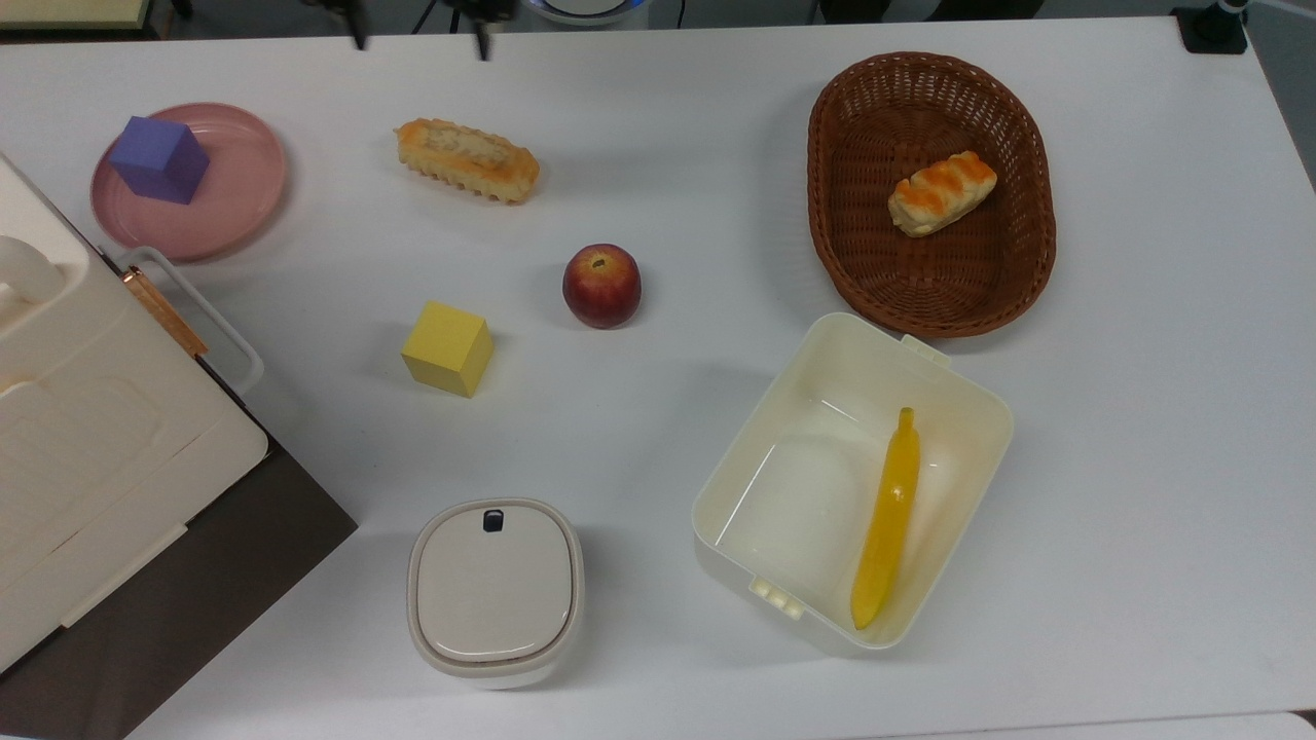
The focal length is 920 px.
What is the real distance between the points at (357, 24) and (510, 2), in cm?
12.2
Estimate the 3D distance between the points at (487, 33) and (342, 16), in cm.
10.4
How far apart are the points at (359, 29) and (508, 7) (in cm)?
12.1
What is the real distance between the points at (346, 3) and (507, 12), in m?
0.113
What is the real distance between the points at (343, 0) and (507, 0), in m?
0.116
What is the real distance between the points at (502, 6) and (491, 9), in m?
0.014
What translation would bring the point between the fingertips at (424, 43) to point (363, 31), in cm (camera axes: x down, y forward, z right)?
-0.6, -0.8, -4.3
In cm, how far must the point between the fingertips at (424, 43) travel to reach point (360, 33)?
4.5
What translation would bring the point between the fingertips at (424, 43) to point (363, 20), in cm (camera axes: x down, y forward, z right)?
-1.4, -1.0, -4.2
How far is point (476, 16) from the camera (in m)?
0.637
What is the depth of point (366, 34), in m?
0.683
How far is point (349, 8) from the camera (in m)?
0.648
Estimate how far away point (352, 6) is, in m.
0.650
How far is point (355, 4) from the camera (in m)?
0.656
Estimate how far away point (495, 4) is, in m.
0.626
